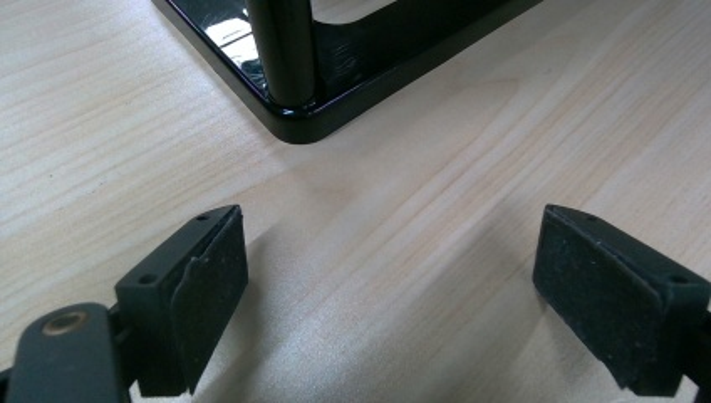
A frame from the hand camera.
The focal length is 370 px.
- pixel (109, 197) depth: 11.3 cm
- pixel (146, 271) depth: 6.1 cm
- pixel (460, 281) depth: 10.2 cm
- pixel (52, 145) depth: 12.1 cm
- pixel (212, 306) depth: 7.2 cm
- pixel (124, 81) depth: 13.5 cm
